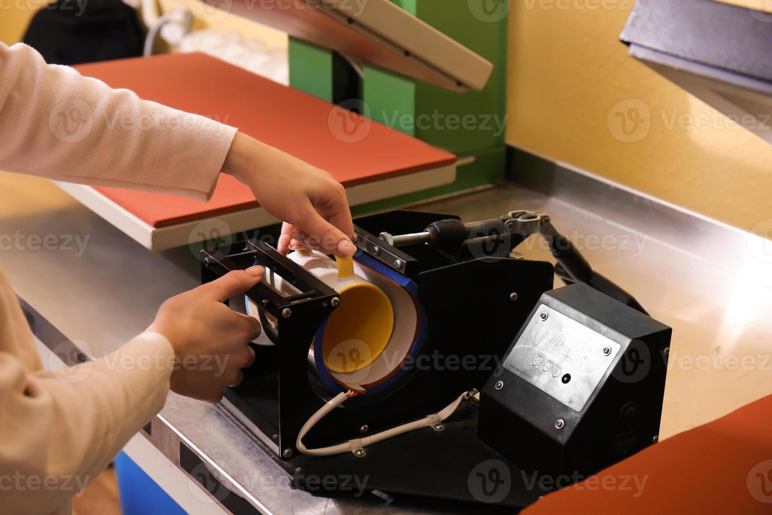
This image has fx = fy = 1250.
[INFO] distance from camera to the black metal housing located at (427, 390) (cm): 106.5
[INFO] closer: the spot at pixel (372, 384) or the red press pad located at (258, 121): spot at pixel (372, 384)
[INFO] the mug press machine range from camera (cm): 106.7
